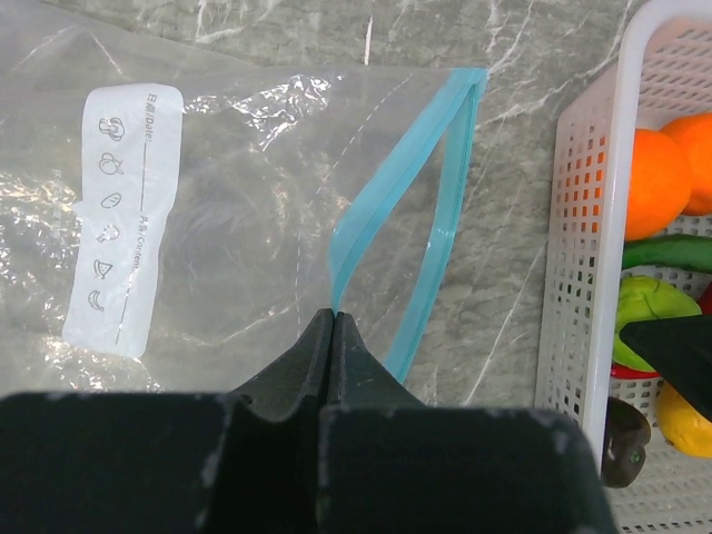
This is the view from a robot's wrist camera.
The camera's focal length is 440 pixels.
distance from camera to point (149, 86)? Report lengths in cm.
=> Roughly 26.8 cm.
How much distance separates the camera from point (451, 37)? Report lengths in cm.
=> Roughly 30.9 cm.
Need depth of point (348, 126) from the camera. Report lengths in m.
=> Roughly 0.300 m.
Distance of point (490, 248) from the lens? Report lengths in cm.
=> Roughly 33.4 cm.
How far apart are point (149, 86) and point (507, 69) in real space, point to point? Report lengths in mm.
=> Roughly 249 mm.
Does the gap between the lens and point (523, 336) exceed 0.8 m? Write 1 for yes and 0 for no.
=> 0
